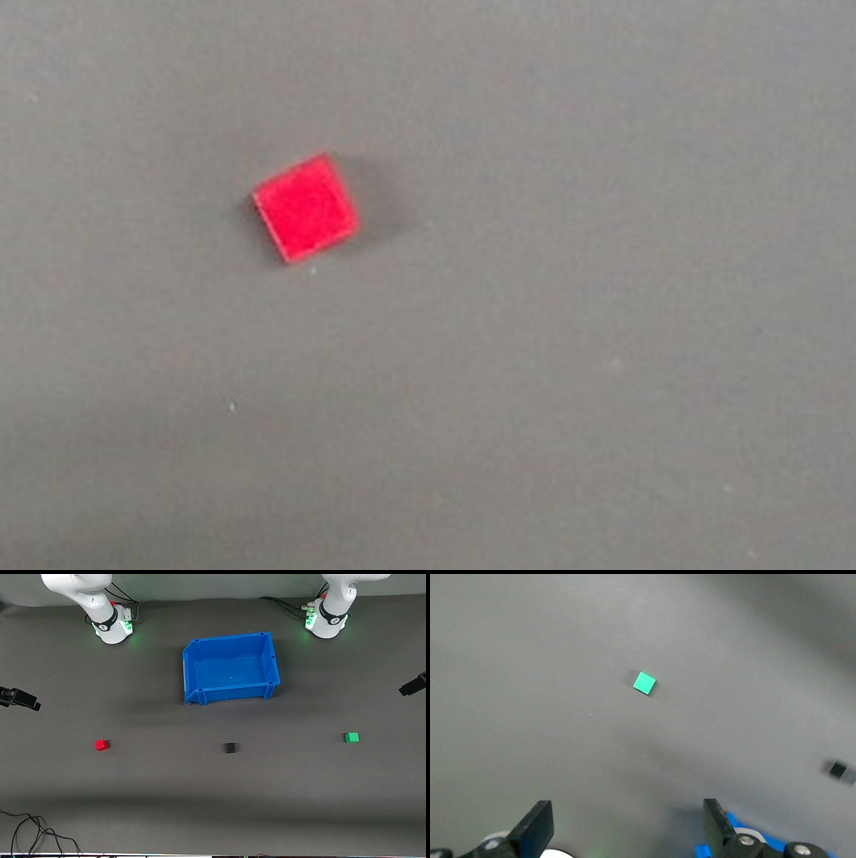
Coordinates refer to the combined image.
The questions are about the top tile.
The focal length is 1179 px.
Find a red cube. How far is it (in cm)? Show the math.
Location: (308, 208)
Endpoints: (265, 229), (351, 187)
Size in the image = √((351 - 265)² + (229 - 187)²) = 96 px
Real size ≈ 4.4 cm
Depth = focal length × real size / size in the image = 1179 × 4.4 / 96 = 54.0 cm
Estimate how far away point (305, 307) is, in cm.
57.2
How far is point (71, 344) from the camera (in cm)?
57.8
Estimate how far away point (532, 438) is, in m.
0.582
